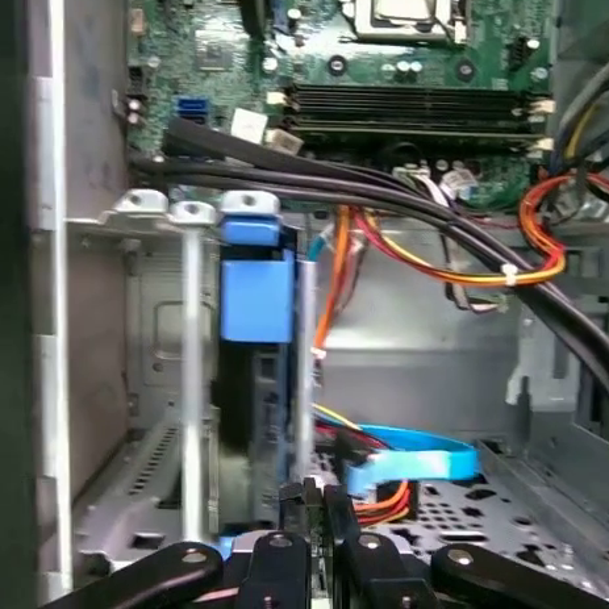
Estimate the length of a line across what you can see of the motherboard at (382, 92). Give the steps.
Actual size ≈ 23.8 cm
Opposite edges: (128, 90), (547, 94)
Size in pixels = sqrt((547 - 128)^2 + (94 - 90)^2) = 419 px
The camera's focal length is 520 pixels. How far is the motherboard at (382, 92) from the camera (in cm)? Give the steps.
Distance = focal length * actual size / size in pixels = 520 * 23.8 / 419 = 29.5 cm
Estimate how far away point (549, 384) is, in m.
0.273
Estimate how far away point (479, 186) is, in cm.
30.6
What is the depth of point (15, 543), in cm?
15.5
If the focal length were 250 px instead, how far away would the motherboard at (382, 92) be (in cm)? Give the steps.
Distance = focal length * actual size / size in pixels = 250 * 23.8 / 419 = 14.2 cm
